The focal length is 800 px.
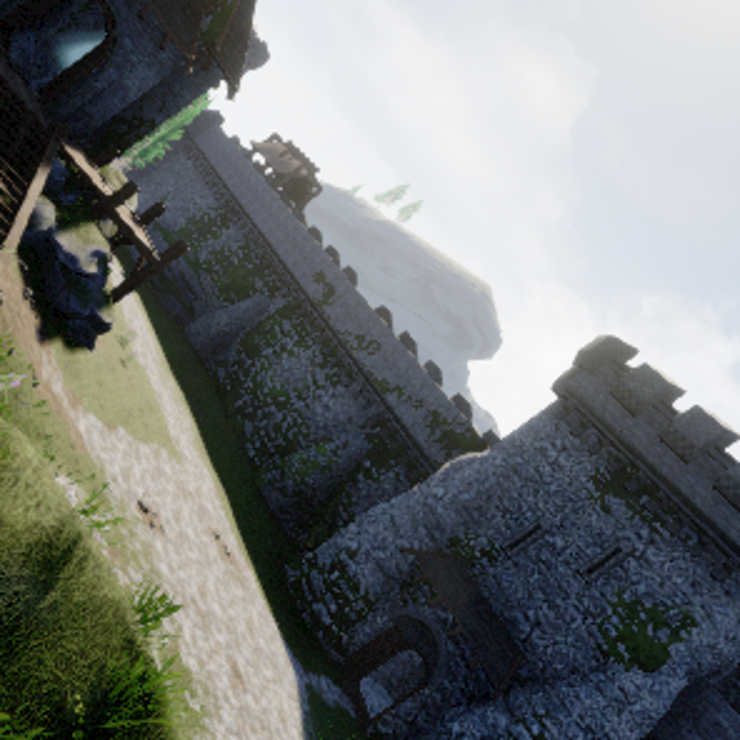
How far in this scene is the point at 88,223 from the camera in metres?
23.4

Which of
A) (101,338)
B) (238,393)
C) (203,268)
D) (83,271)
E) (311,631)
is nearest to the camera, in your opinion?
(83,271)

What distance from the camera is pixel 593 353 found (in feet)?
116

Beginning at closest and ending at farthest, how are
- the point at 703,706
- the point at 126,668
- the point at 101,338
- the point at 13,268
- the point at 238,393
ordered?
the point at 126,668 < the point at 13,268 < the point at 101,338 < the point at 703,706 < the point at 238,393

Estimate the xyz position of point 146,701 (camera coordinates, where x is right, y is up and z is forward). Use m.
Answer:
(-2.33, -3.29, 8.51)

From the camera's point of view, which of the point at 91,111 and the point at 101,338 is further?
the point at 101,338

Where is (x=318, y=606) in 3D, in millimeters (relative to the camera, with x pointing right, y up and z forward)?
(-2346, -9059, 33774)

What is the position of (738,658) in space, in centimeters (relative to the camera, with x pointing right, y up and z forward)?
(1216, -943, 3191)

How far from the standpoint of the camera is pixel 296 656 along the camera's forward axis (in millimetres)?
29576

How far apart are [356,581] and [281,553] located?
431cm

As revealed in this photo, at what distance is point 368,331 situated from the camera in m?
45.7

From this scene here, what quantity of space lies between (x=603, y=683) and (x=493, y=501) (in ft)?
24.1

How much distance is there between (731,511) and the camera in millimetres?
30621

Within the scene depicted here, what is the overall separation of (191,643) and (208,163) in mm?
49050

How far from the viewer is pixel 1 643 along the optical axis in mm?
7052

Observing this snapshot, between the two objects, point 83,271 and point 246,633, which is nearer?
point 83,271

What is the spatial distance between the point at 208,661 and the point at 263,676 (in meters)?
3.75

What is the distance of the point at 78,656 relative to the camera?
7.87m

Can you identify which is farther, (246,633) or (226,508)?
(226,508)

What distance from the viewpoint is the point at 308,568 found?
114 feet

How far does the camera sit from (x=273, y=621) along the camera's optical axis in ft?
95.4

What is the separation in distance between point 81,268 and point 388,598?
18.7 metres

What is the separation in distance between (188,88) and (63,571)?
24.8 m
